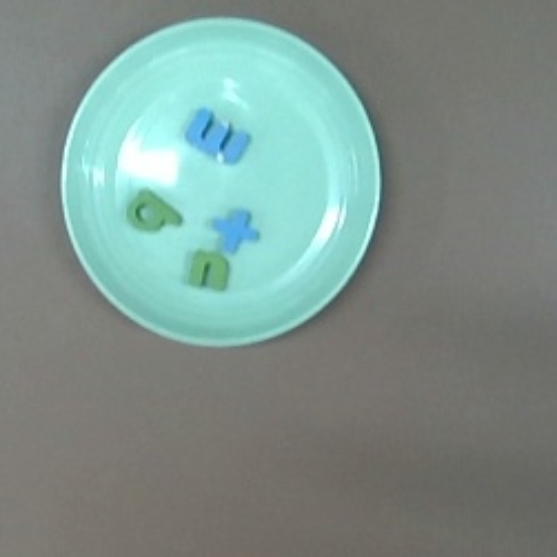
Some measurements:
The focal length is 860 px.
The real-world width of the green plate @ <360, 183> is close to 20.0 cm.
